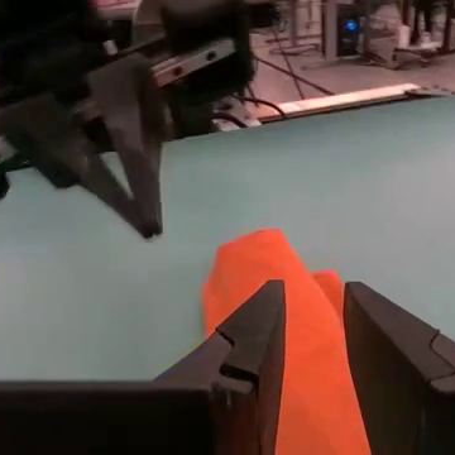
Query: Going 100 mm along the direction the fingers point: short of the cloth at (x=321, y=427) still?
Result: no
Query: Estimate the sideways and vertical offset of the cloth at (x=321, y=427) from the gripper's line of sight. (in mm)
Result: 14 to the right; 104 down
